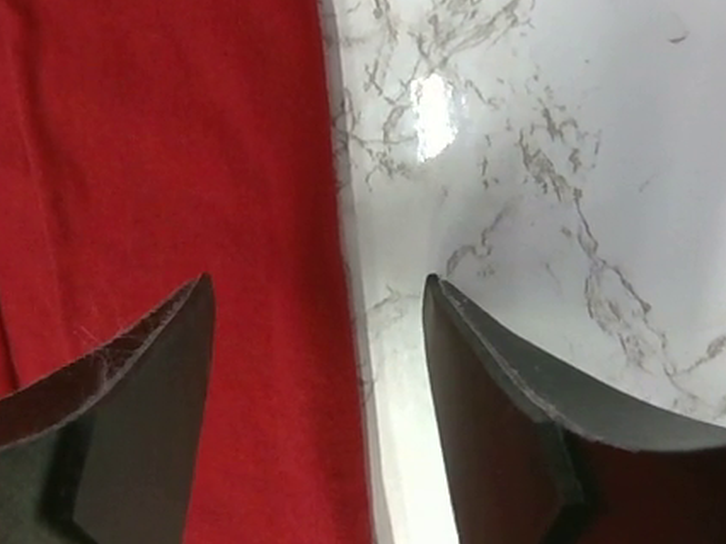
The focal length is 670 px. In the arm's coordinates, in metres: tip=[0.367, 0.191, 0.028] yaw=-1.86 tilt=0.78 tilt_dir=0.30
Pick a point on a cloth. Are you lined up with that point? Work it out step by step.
Cloth: pixel (58, 108)
Going straight down, the gripper lands at: (344, 279)
Error right in the picture ≈ -0.087 m
Error up in the picture ≈ 0.038 m
Picture right, in the arm's axes = (cos(yaw), sin(yaw)) = (cos(-1.86), sin(-1.86)) = (-0.285, -0.958)
Picture up, in the arm's axes = (-sin(yaw), cos(yaw)) = (0.958, -0.285)
Move = error right × picture right + error up × picture up = -0.087 × (-0.285, -0.958) + 0.038 × (0.958, -0.285) = (0.061, 0.073) m
Target = tip + move = (0.367, 0.191) + (0.061, 0.073) = (0.428, 0.264) m
Distance to move = √(0.061² + 0.073²) = 0.095 m
Lined up (within 0.02 m)? 0.095 ≥ 0.02, so no
